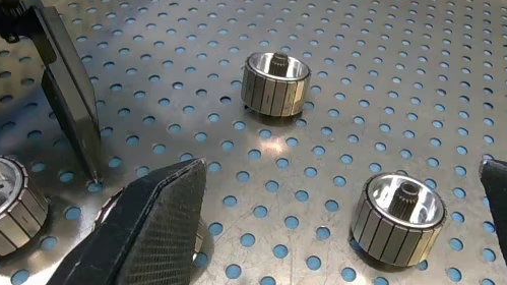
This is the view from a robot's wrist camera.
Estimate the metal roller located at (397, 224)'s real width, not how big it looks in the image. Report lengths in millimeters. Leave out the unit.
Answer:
33
